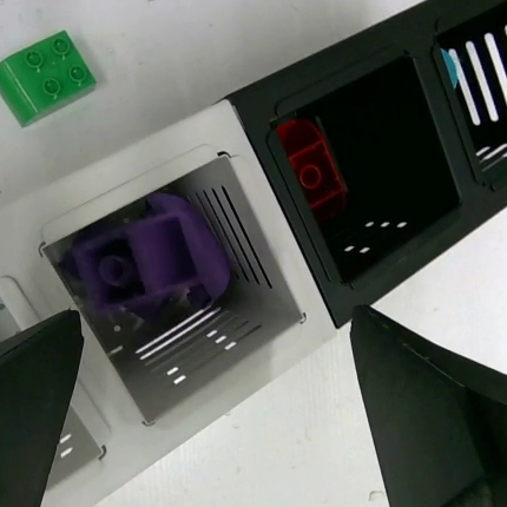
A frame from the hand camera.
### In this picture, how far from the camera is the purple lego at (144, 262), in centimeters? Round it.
20 cm

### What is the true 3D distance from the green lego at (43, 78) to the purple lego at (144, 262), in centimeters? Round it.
13 cm

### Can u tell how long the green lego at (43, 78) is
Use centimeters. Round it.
5 cm

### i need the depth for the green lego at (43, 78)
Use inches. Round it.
10 in

